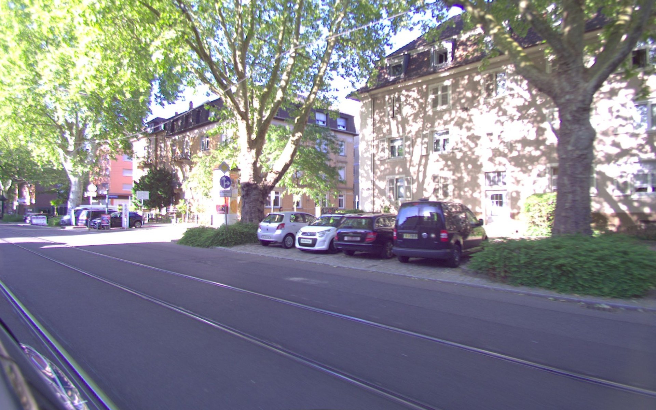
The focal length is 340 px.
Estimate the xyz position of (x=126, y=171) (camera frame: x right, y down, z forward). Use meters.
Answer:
(-38.49, -6.19, 66.67)

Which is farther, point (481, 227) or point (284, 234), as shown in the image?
point (284, 234)

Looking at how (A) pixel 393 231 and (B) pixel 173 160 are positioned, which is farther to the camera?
(B) pixel 173 160

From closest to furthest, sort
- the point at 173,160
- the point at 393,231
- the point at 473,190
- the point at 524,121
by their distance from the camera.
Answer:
the point at 393,231 < the point at 524,121 < the point at 473,190 < the point at 173,160

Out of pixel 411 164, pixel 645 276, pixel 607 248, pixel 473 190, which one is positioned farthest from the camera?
pixel 411 164

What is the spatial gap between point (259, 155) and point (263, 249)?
16.4ft

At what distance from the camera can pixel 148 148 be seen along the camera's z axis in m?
52.8

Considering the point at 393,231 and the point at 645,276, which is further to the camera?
the point at 393,231

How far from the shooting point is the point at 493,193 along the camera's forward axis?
2039 cm

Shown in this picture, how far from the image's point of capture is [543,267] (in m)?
7.14

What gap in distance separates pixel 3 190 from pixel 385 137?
300 feet

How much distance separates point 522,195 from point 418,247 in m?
13.2

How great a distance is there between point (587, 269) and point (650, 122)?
14.7m

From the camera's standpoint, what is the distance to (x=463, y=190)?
21.3 meters

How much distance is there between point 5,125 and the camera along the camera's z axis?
34.0 metres

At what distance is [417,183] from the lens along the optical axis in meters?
23.3

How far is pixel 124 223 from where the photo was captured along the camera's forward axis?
29.7m

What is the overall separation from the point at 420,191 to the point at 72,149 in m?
38.0

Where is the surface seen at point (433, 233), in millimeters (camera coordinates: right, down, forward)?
(2934, 752, 9017)

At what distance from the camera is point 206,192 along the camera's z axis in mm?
34705

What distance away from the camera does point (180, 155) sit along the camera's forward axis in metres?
44.4

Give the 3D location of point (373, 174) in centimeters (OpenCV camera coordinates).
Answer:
(383, -215, 2566)

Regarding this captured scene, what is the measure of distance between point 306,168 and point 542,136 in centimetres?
1632
